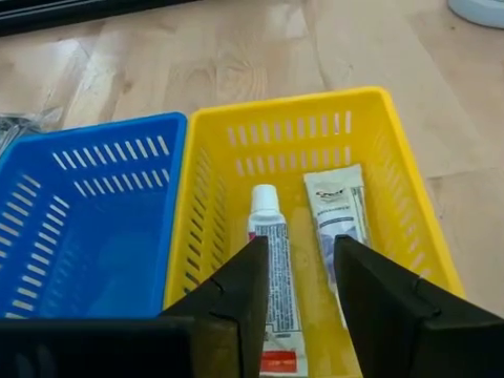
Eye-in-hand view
Operator: If the blue basket @ (87, 137) were pushed a little toward the left edge of the frame, would it get farther from the centre?
Robot: yes
Operator: Pushing the blue basket @ (87, 137) leftward: does that bring it nearer the image centre?
Robot: no
